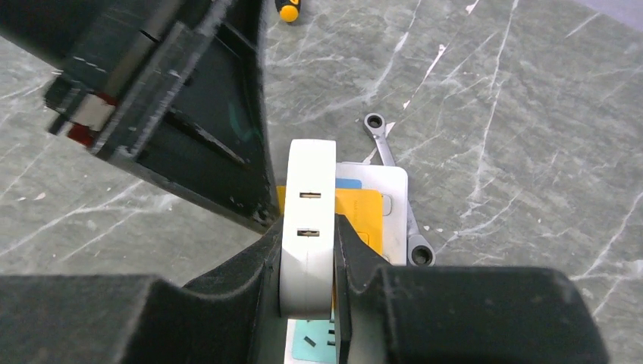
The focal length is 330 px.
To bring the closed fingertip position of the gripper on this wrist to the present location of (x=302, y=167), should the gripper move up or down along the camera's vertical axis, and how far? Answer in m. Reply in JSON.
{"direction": "up", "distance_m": 0.023}

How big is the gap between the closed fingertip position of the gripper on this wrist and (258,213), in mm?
29

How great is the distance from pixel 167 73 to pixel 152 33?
0.015m

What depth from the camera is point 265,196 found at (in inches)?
6.24

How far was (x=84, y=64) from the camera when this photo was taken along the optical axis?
0.317 feet

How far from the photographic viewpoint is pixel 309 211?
0.106m

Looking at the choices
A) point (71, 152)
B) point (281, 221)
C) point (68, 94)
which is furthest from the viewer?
point (71, 152)

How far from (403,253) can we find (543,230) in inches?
5.52

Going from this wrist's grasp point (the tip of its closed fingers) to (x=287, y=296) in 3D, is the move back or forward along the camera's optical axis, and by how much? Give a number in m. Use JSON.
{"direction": "back", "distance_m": 0.047}

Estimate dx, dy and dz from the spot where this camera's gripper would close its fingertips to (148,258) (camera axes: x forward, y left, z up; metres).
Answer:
(0.089, 0.125, -0.039)

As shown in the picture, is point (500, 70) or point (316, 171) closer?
point (316, 171)

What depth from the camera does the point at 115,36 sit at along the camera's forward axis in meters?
0.101

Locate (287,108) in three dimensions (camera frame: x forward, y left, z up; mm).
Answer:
(295, 36, 64)

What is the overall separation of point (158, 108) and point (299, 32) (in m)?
0.255

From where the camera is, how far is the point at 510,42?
34.6 cm

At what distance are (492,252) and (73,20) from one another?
0.284 meters

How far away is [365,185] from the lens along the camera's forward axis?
0.747 ft

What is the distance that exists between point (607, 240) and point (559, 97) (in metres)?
0.142

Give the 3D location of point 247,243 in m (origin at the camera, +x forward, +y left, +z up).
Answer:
(0.248, 0.060, -0.048)

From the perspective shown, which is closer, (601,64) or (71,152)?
(71,152)

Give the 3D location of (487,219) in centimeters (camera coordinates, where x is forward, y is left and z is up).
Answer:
(26.9, -13.1, -3.2)

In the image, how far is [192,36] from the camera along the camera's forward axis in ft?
0.375

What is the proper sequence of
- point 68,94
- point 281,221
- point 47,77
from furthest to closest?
point 47,77
point 281,221
point 68,94

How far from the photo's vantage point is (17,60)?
294 mm

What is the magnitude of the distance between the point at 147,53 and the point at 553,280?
127mm

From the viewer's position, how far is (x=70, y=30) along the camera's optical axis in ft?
0.349

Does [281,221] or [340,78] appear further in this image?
[340,78]
